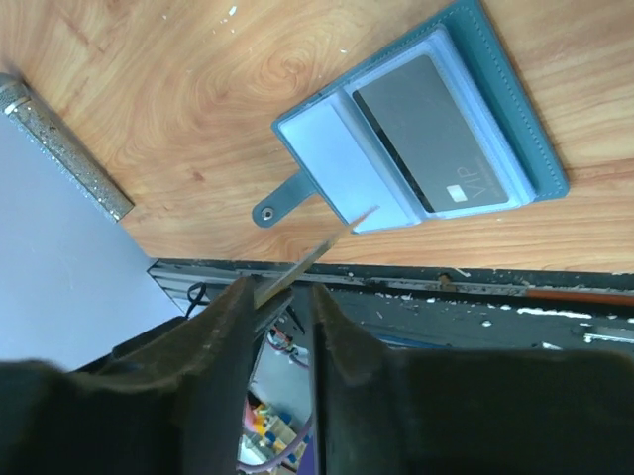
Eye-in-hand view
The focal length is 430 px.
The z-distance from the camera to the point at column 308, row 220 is 36 centimetres.
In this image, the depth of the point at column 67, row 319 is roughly 69 centimetres.
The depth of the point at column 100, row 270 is 73 centimetres.
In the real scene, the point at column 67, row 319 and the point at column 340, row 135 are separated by 65 centimetres, point to point.
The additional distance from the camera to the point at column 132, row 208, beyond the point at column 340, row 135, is 33 centimetres.
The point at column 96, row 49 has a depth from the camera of 37 centimetres.
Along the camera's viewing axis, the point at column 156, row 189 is 51 centimetres out.
